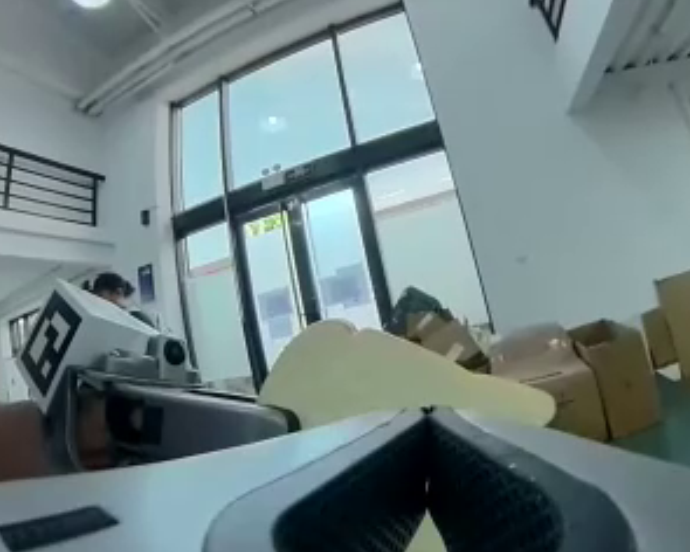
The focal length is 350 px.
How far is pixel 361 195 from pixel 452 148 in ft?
3.41

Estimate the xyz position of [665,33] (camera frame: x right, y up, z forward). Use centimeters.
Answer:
(248.5, 194.1, 169.6)

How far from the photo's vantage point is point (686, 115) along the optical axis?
2.06 m

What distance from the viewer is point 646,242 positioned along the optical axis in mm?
2268

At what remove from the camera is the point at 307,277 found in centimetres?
376.2

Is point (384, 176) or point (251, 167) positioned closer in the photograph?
point (384, 176)

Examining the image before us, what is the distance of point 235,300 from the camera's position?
13.466 ft

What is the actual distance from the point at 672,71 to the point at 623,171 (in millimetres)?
1225

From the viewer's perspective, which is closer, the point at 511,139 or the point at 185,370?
the point at 185,370

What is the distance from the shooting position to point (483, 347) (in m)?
2.44

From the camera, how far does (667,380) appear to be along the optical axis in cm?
194.4

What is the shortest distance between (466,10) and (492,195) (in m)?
2.06

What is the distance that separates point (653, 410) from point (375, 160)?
10.289 ft

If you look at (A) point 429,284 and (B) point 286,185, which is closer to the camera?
(A) point 429,284

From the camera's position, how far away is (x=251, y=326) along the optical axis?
3.99 m

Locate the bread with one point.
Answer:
(375,377)

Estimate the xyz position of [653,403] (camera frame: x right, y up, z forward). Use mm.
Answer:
(1658, -774, 1464)

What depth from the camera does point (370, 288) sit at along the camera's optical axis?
11.462ft
